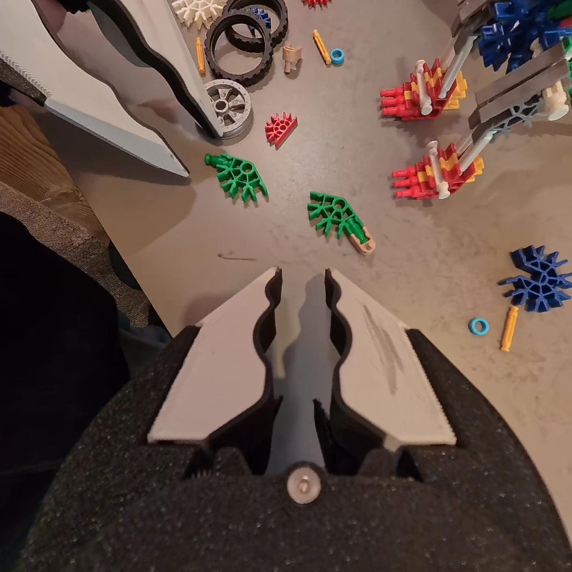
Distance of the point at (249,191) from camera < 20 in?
yes
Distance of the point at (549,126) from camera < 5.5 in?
no
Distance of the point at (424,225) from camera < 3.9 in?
no
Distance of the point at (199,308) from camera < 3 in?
no
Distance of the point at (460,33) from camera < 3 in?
no
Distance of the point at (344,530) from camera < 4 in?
yes
